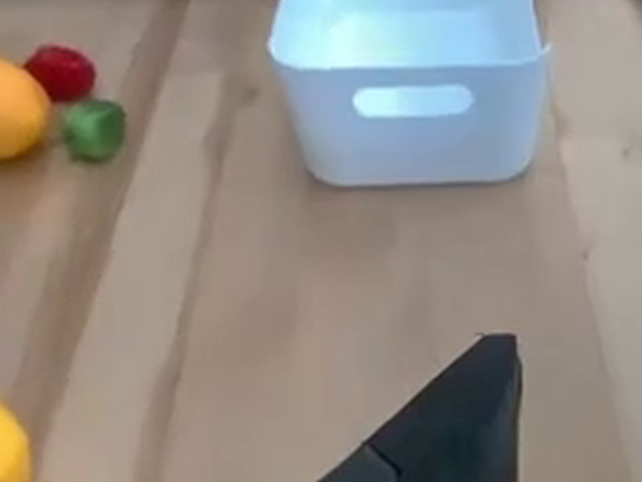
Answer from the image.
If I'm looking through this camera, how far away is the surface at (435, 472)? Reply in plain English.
The distance between the lens and the surface at (435, 472) is 6.9 cm.
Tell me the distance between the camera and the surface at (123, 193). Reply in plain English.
Relative to the camera, the surface at (123, 193) sits at a depth of 49.7 cm.
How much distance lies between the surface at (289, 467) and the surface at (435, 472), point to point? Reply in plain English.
Measured in 3D, the distance from the surface at (289, 467) to the surface at (435, 472) is 30.0 cm.
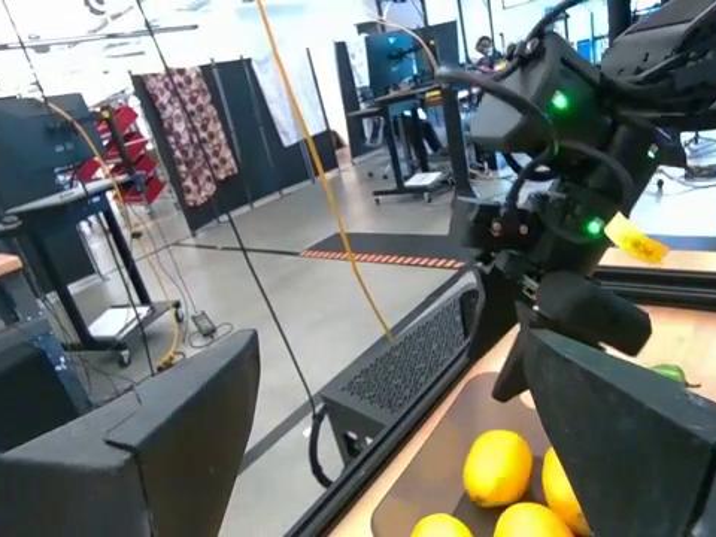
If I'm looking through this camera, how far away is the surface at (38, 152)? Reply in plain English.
The distance between the lens and the surface at (38, 152) is 287.9 cm.
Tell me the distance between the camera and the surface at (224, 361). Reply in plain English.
Relative to the camera, the surface at (224, 361) sits at a depth of 8.6 cm.
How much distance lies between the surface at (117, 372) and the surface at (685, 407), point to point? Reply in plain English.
Measured in 3D, the distance from the surface at (117, 372) to the surface at (685, 407) is 300.8 cm.
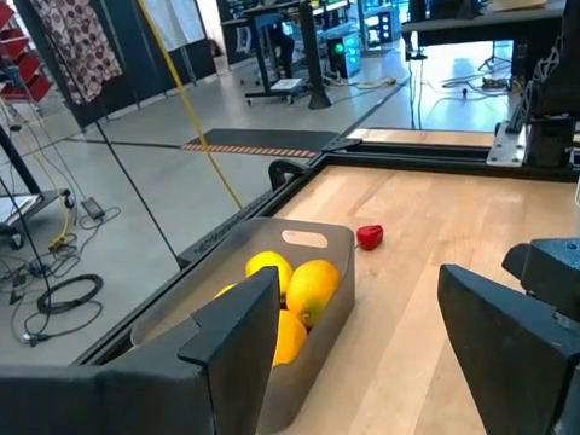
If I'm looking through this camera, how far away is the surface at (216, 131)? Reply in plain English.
The distance between the lens and the surface at (216, 131) is 402.3 cm.
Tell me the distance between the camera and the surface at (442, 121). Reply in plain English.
Relative to the camera, the surface at (442, 121) sits at a depth of 308.2 cm.
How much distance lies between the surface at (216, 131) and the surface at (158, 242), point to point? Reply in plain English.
Measured in 3D, the distance from the surface at (216, 131) to the surface at (158, 242) is 192.4 cm.
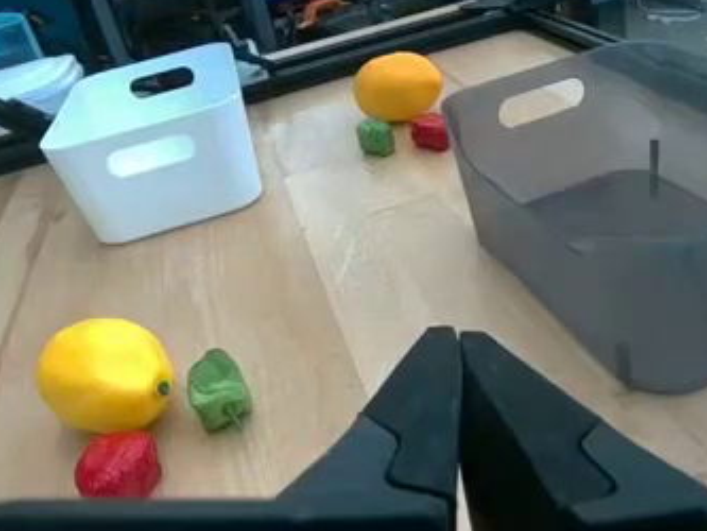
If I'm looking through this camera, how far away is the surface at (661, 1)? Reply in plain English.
The distance between the lens and the surface at (661, 1) is 381.2 cm.
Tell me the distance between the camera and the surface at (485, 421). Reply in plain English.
Relative to the camera, the surface at (485, 421) sits at a depth of 8.2 cm.
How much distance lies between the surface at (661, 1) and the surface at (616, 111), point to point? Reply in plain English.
Measured in 3D, the distance from the surface at (661, 1) to the surface at (616, 111) is 404.5 cm.
